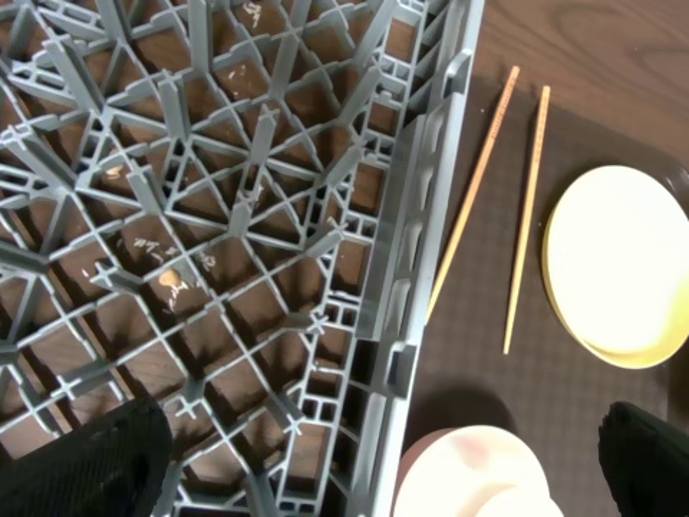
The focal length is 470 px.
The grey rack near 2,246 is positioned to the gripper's left.
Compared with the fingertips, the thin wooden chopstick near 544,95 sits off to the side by 14.4 centimetres right.
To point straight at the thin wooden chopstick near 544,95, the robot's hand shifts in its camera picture up.
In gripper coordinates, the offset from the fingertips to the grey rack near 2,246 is 22.2 centimetres left, 4.0 centimetres down and 17.3 centimetres forward.
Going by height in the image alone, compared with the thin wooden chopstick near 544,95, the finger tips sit lower.
